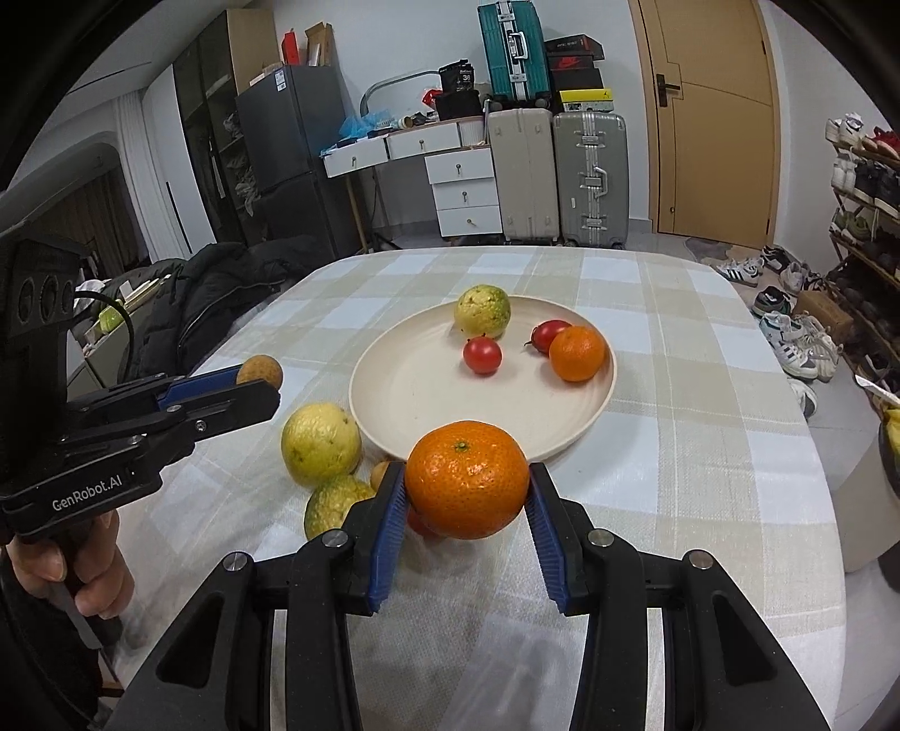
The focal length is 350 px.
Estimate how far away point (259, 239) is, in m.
2.14
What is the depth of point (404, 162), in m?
1.87
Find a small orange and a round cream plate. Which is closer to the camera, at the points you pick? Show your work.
Small orange: pixel (467, 470), depth ≈ 9.9 cm
Round cream plate: pixel (410, 384), depth ≈ 27.9 cm
Depths: 9.9 < 27.9
Closer to the camera: small orange
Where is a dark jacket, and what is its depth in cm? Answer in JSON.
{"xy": [226, 280], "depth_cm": 66.7}
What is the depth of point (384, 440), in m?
0.22
